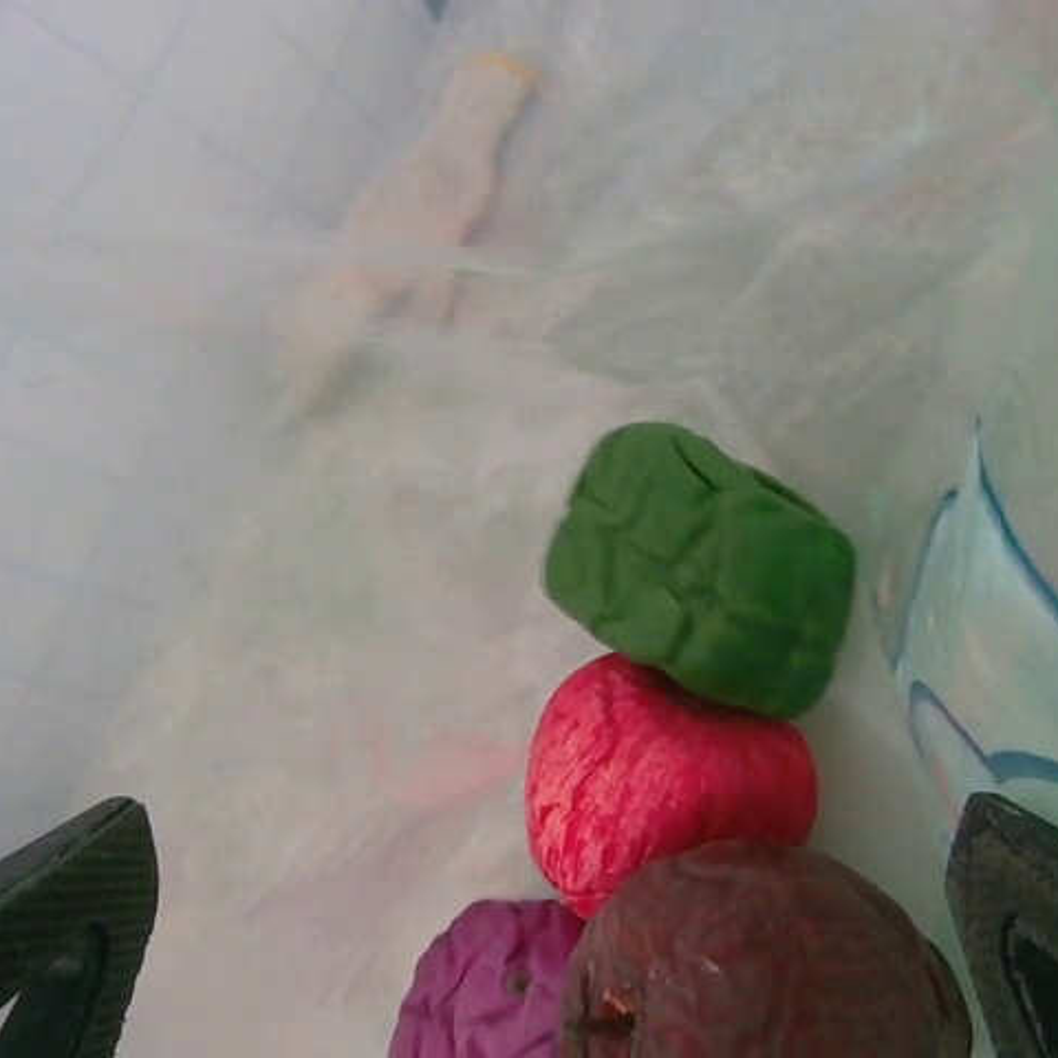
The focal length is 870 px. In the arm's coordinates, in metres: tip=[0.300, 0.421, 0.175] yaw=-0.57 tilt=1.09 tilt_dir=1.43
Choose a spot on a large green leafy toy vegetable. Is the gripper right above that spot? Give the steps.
Large green leafy toy vegetable: pixel (688, 560)
Spot straight below the gripper: (867, 899)
Offset right in the picture ≈ -0.030 m
Offset up in the picture ≈ 0.078 m
Picture right, in the arm's axes = (cos(yaw), sin(yaw)) = (cos(-0.57), sin(-0.57)) = (0.842, -0.540)
Picture up, in the arm's axes = (-sin(yaw), cos(yaw)) = (0.540, 0.842)
Move = offset right × picture right + offset up × picture up = -0.030 × (0.842, -0.540) + 0.078 × (0.540, 0.842) = (0.017, 0.082) m
Target = tip + move = (0.300, 0.421) + (0.017, 0.082) = (0.317, 0.503) m
Distance to move = √(0.017² + 0.082²) = 0.084 m
Lined up (within 0.02 m)? 0.084 ≥ 0.02, so no
